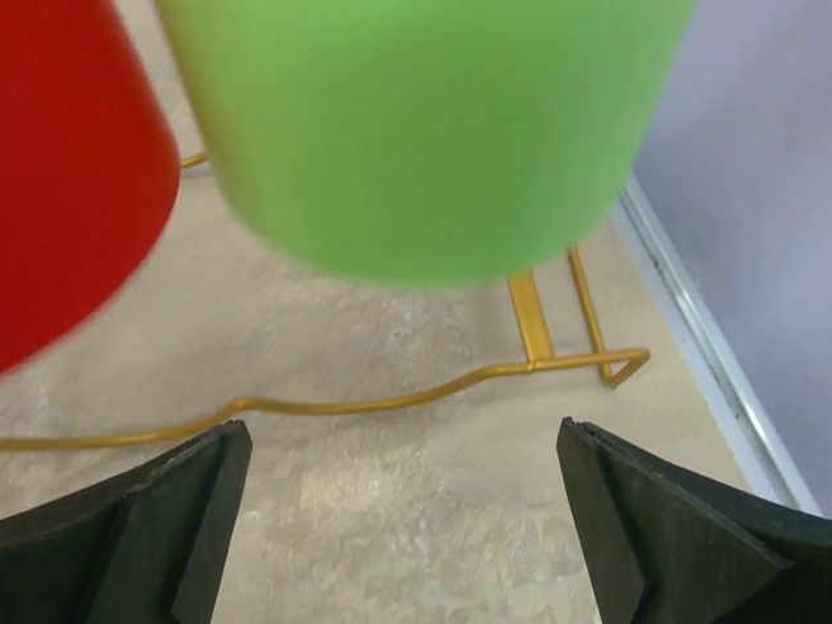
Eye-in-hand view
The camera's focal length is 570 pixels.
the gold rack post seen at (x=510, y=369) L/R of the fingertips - Right.
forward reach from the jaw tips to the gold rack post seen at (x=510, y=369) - 0.062 m.
